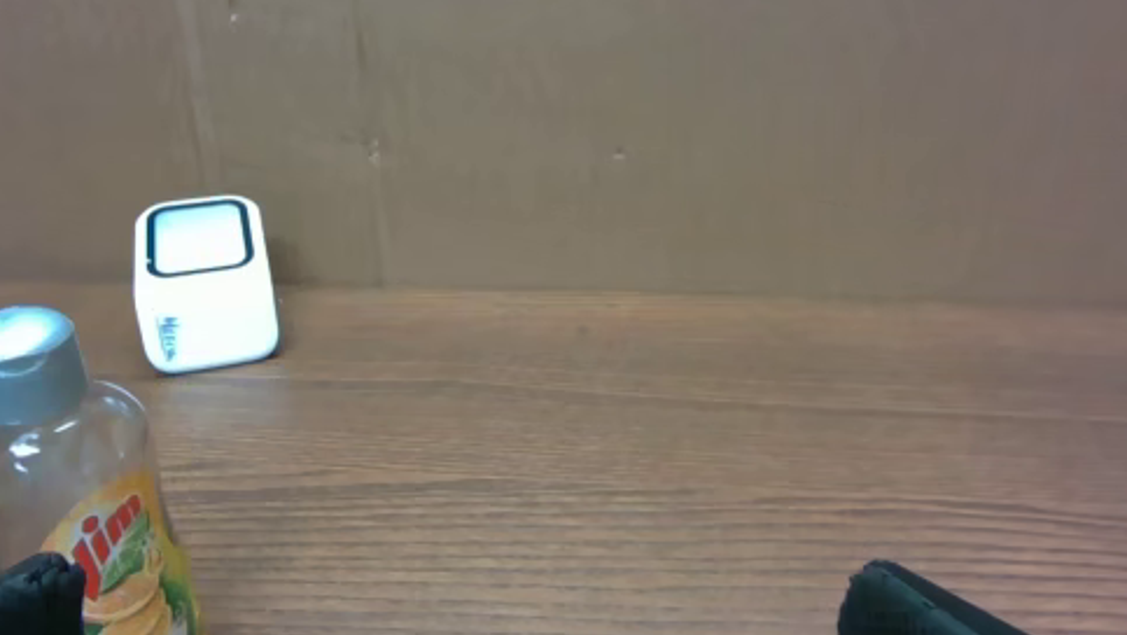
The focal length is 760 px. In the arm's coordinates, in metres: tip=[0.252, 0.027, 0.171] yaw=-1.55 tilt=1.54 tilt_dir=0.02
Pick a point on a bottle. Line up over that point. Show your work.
Bottle: at (57, 470)
Where the gripper would land: below the picture
Error right in the picture: about -0.130 m
Error up in the picture: about 0.112 m
Picture right, in the arm's axes = (cos(yaw), sin(yaw)) = (cos(-1.55), sin(-1.55)) = (0.021, -1.000)
Picture up, in the arm's axes = (-sin(yaw), cos(yaw)) = (1.000, 0.021)
Move = error right * picture right + error up * picture up = -0.130 * (0.021, -1.000) + 0.112 * (1.000, 0.021) = (0.109, 0.132) m
Target = tip + move = (0.252, 0.027) + (0.109, 0.132) = (0.361, 0.159) m
Length of the move = sqrt(0.109^2 + 0.132^2) = 0.171 m
Lined up to begin with (within 0.02 m)? 0.171 >= 0.02, so no
